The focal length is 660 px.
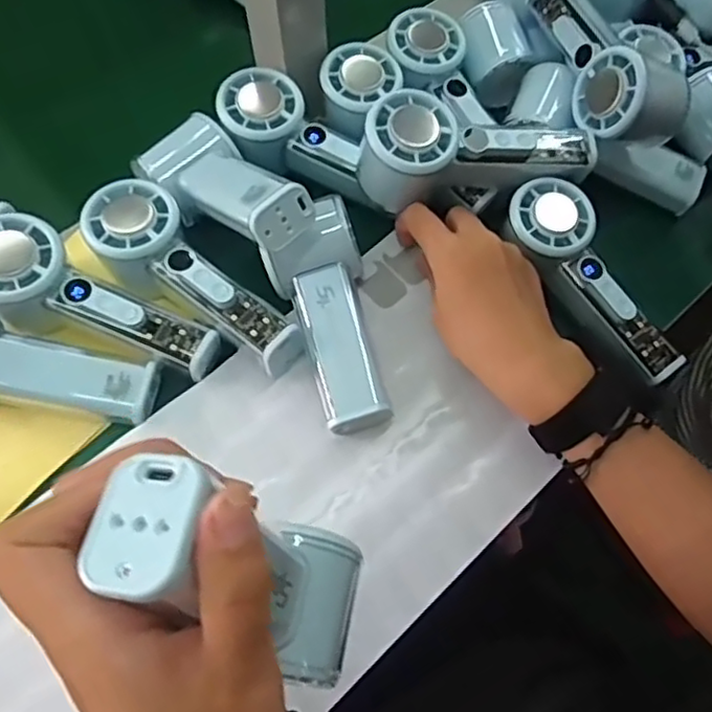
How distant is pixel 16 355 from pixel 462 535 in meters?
0.286

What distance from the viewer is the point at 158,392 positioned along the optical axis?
17.37 inches

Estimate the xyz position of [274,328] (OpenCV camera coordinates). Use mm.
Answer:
(-49, -17, 409)

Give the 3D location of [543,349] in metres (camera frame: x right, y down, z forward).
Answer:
(0.108, -0.004, 0.369)

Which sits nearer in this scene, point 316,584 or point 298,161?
point 316,584

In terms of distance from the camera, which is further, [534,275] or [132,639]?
[534,275]

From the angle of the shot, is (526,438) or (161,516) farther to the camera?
(526,438)

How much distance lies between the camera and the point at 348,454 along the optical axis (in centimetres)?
40.9

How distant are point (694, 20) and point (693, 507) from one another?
14.63 inches

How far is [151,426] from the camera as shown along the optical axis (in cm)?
41.0

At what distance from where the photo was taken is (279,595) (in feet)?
0.828

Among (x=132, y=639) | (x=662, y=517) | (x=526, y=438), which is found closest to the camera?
(x=132, y=639)

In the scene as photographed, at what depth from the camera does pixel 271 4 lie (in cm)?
42.1

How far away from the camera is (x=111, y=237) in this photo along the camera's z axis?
16.35 inches

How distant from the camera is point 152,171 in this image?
444 millimetres

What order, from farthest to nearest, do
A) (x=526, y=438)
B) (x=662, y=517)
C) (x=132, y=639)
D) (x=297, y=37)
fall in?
(x=297, y=37)
(x=526, y=438)
(x=662, y=517)
(x=132, y=639)

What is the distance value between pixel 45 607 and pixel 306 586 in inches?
4.38

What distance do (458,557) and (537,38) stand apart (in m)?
0.385

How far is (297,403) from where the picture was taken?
42.0cm

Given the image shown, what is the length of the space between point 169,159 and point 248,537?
0.328 m

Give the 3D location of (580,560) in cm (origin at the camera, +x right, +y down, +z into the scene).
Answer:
(19.2, 17.5, 54.8)

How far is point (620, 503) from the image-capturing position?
1.220ft

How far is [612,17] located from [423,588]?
0.500 metres
